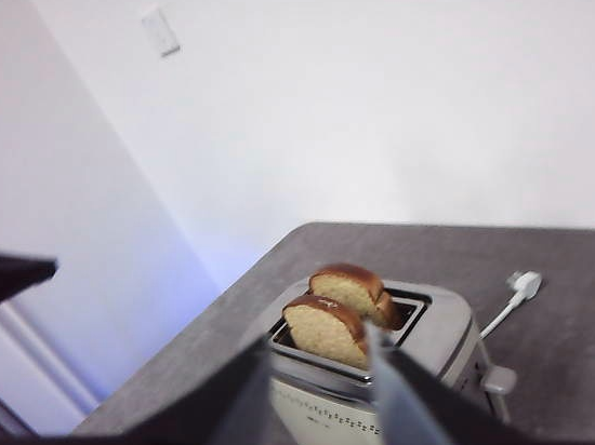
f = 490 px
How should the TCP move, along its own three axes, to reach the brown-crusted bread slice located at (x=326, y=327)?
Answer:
Right by 0.003 m; down by 0.170 m; forward by 0.301 m
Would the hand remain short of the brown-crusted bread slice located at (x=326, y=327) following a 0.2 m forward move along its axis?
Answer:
Yep
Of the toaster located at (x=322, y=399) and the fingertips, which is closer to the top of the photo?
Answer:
The fingertips
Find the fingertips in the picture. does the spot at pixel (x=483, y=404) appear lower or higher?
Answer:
Lower
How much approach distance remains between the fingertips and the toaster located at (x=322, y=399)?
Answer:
~0.251 m
